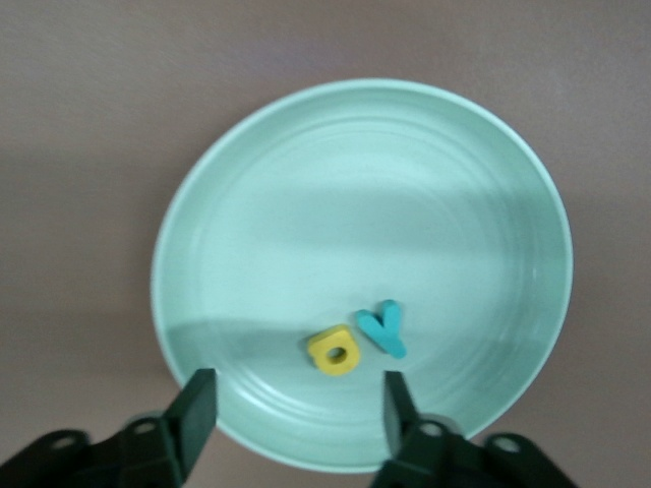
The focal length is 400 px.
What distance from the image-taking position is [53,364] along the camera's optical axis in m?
0.208

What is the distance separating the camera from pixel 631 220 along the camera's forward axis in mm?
214

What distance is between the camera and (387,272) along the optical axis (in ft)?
0.672

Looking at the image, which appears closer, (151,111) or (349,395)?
(151,111)

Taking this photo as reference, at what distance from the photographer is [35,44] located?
0.167 m

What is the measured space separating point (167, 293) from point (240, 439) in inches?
3.33

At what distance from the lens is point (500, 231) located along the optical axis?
198mm

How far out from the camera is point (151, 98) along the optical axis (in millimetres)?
177

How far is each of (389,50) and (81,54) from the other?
5.34 inches

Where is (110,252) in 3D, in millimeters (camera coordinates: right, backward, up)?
(-108, -194, -3)

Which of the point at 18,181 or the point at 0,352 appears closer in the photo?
the point at 18,181

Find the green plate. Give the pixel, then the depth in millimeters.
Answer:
(255, 183), 183 millimeters

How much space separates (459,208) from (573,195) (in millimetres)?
66

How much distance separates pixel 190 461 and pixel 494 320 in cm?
16.3

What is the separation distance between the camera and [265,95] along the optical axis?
7.11 inches

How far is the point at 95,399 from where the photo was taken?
8.50 inches

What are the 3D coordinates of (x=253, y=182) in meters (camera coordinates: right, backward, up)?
(-0.034, -0.183, 0.029)
